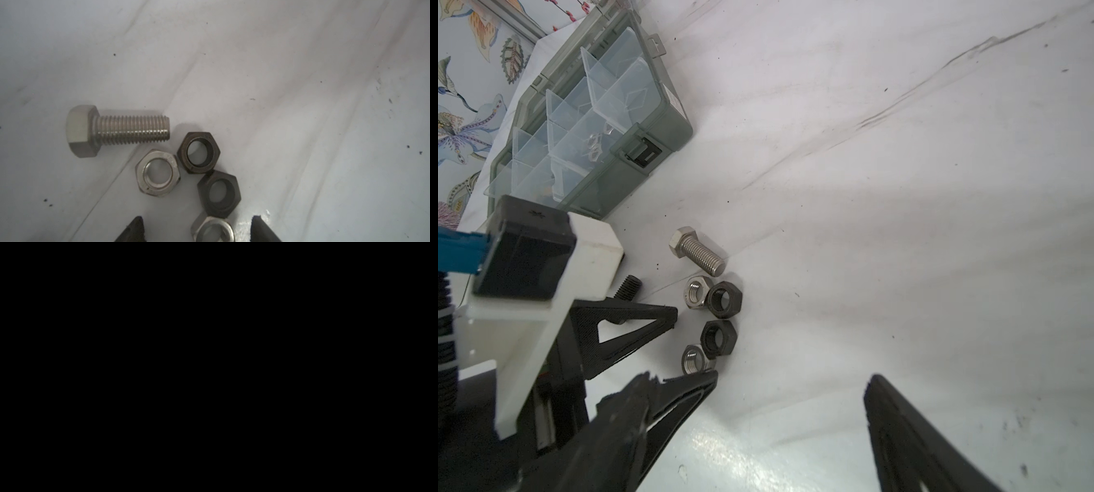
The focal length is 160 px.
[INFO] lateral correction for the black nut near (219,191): right
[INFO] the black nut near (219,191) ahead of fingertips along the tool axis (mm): 19
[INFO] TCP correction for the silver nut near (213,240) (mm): 10 right and 15 down
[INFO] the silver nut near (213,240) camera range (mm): 103
